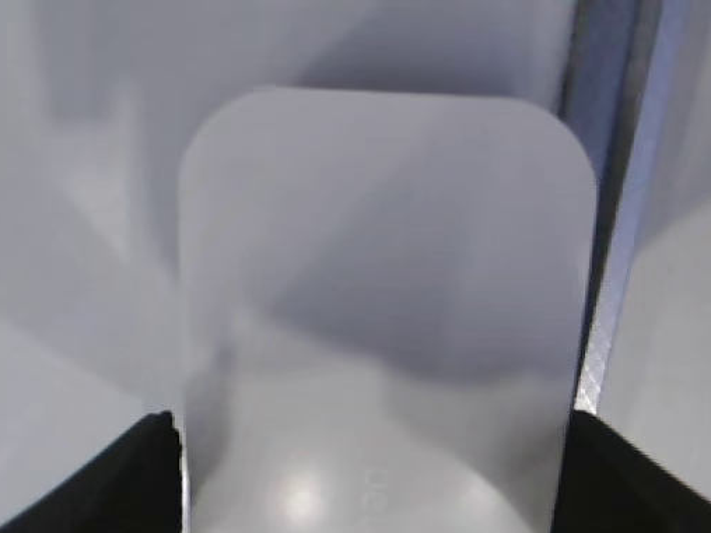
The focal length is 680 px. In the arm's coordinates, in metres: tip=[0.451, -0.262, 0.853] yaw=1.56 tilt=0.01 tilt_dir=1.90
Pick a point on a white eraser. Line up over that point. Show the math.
White eraser: at (379, 321)
Spot straight below the gripper: (362, 454)
Offset right in the image ≈ 0.003 m
Offset up in the image ≈ 0.029 m
Image right, in the arm's axes = (cos(yaw), sin(yaw)) = (cos(1.56), sin(1.56)) = (0.011, 1.000)
Image up, in the arm's axes = (-sin(yaw), cos(yaw)) = (-1.000, 0.011)
Move = offset right * image right + offset up * image up = 0.003 * (0.011, 1.000) + 0.029 * (-1.000, 0.011) = (-0.029, 0.003) m
Target = tip + move = (0.451, -0.262) + (-0.029, 0.003) = (0.422, -0.259) m
Distance to move = sqrt((-0.029)^2 + 0.003^2) = 0.029 m
Lined up to begin with (within 0.02 m)? 0.029 >= 0.02, so no
